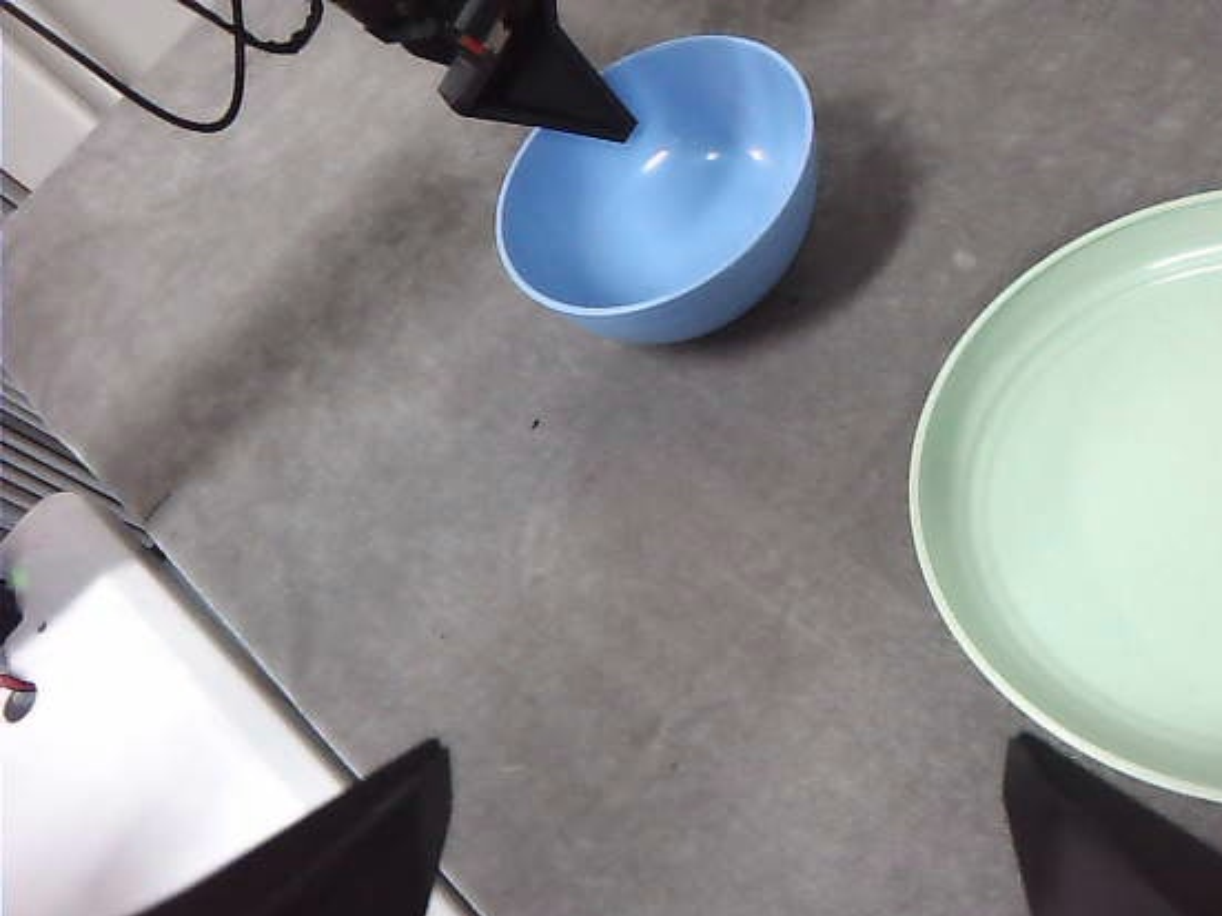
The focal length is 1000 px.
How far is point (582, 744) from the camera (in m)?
0.359
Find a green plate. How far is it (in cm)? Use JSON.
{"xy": [1165, 455], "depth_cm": 32.6}
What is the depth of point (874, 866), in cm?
30.7
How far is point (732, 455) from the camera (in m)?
0.387
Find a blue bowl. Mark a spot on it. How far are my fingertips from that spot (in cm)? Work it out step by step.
Where the fingertips would meet: at (735, 769), depth ≈ 12.3 cm
Blue bowl: at (653, 238), depth ≈ 44.8 cm
Forward = object depth - fingertip depth = 44.8 - 12.3 = 32.5 cm
Right of the fingertips ≈ -3.4 cm
Down from the fingertips ≈ -16.0 cm
Straight-line distance = sqrt(forward^2 + right^2 + down^2) = sqrt(32.5^2 + (-3.4)^2 + (-16.0)^2) = 36.4 cm
